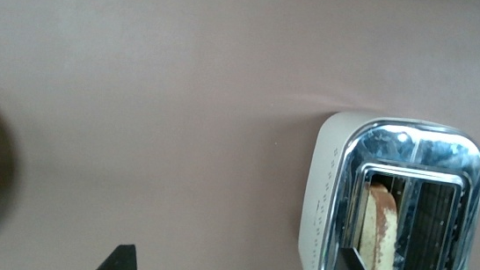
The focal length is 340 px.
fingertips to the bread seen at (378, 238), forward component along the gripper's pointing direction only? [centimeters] Close to 14.3 cm.
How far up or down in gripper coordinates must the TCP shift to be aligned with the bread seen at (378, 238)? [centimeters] It's 5.7 cm down in the gripper's frame.
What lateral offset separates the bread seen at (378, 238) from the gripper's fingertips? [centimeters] It's 11.9 cm to the right.
